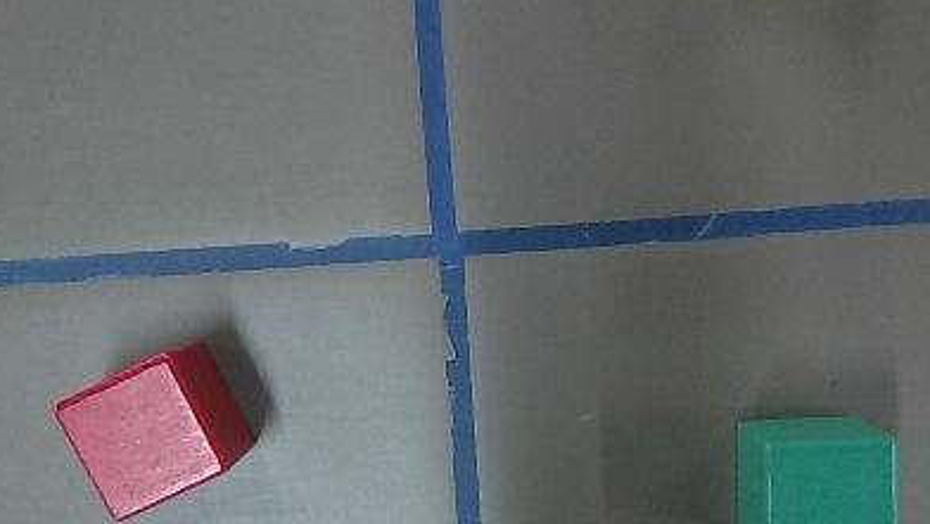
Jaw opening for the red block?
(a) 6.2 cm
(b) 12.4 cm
(a) 6.2 cm

